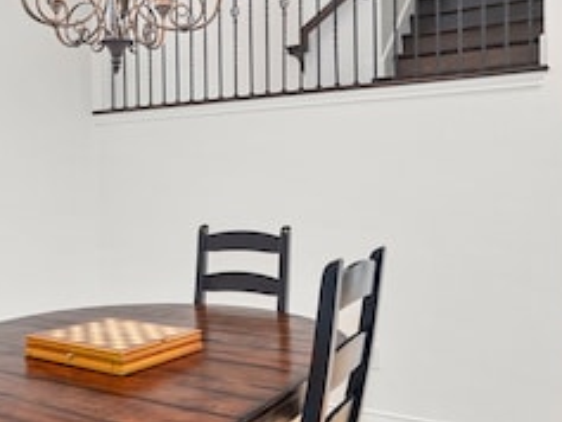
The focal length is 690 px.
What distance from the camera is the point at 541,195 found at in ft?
10.9

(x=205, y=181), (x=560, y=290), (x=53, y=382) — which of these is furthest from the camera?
(x=205, y=181)

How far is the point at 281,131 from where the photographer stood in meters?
3.83

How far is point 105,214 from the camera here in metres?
4.35

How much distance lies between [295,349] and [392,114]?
197cm

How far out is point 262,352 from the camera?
1833 mm

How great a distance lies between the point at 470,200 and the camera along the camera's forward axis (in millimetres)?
3446

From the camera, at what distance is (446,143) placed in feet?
11.4

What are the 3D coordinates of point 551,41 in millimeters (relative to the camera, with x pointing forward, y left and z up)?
(3255, -1103, 722)

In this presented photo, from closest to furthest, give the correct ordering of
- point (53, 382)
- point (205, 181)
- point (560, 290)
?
point (53, 382) < point (560, 290) < point (205, 181)

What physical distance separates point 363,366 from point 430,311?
6.35ft

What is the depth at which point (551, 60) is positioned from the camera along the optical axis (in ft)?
10.7

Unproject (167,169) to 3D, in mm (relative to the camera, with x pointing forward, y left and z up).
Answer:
(4152, 708, 252)

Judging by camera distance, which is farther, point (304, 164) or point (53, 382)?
point (304, 164)

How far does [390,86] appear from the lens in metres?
3.56

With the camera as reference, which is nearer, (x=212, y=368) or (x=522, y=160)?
(x=212, y=368)

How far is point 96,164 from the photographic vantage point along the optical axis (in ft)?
14.4

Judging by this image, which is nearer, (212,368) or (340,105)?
(212,368)

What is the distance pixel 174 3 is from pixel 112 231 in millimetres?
2453

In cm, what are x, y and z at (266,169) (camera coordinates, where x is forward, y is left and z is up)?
(387, 10, 23)

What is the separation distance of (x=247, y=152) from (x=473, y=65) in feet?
3.93

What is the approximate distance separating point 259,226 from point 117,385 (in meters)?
2.39

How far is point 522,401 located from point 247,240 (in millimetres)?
1566
